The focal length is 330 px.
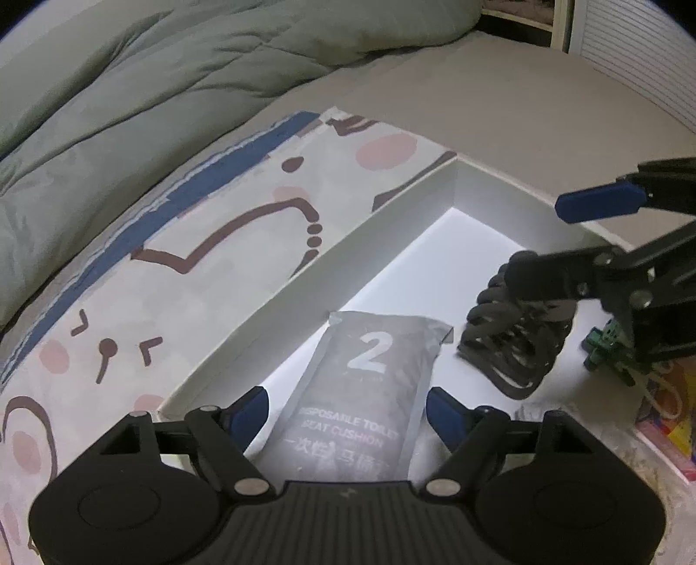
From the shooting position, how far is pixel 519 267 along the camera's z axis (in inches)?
5.59

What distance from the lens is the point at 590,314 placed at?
19.0 centimetres

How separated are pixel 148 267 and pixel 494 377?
0.908ft

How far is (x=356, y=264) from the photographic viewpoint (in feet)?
0.676

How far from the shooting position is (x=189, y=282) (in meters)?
0.238

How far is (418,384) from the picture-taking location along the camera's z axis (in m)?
0.162

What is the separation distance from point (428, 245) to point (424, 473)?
16.1 cm

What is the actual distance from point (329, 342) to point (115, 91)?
504 mm

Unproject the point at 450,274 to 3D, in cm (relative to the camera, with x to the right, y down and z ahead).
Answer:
(7.3, -3.1, 22.1)

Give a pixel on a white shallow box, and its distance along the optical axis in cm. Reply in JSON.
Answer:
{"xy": [391, 208], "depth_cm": 20.1}

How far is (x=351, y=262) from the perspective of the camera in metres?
0.201

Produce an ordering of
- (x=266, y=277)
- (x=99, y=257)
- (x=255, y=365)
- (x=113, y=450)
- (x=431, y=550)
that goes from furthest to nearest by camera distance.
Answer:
1. (x=99, y=257)
2. (x=266, y=277)
3. (x=255, y=365)
4. (x=113, y=450)
5. (x=431, y=550)

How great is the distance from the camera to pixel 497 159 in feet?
1.012

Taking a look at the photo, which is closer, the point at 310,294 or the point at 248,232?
the point at 310,294

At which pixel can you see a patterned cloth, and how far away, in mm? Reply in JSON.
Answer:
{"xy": [195, 243], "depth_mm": 253}

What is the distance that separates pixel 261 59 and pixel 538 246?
1.627ft

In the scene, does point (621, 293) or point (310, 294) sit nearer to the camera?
point (621, 293)

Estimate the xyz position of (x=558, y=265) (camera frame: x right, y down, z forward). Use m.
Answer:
(0.092, -0.023, 0.119)

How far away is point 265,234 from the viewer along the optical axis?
259 millimetres
